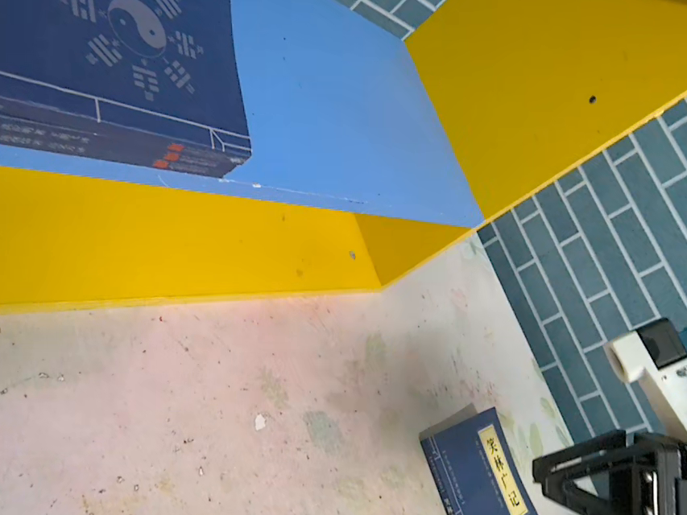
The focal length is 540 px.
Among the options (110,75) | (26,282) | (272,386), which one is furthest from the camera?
(272,386)

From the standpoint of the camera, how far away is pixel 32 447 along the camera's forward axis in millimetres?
296

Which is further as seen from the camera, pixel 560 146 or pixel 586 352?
pixel 586 352

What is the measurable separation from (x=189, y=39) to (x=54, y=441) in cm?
21.3

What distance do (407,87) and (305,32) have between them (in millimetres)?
133

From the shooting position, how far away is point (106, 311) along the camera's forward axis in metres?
0.360

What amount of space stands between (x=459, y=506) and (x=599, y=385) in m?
0.423

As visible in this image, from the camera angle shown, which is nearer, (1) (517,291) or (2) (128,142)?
(2) (128,142)

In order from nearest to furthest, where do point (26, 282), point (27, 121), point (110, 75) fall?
1. point (27, 121)
2. point (110, 75)
3. point (26, 282)

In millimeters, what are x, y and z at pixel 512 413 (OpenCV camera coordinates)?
(217, 188, 678)

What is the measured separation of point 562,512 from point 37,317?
2.027ft

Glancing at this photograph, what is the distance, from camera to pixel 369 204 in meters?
0.370

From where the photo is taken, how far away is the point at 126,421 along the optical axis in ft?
1.103

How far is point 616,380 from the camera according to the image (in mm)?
794

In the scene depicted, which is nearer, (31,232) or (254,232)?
(31,232)

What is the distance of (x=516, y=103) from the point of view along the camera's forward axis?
0.483 metres

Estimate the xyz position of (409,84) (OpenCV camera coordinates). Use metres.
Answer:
(0.063, -0.151, 0.514)

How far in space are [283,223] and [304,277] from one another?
0.051 m

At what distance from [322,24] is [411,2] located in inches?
13.94

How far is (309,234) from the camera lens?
1.727ft

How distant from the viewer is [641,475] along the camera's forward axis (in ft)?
1.107

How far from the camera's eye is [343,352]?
0.504 meters

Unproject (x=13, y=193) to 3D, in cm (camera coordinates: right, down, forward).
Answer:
(-19.9, -3.6, 34.0)
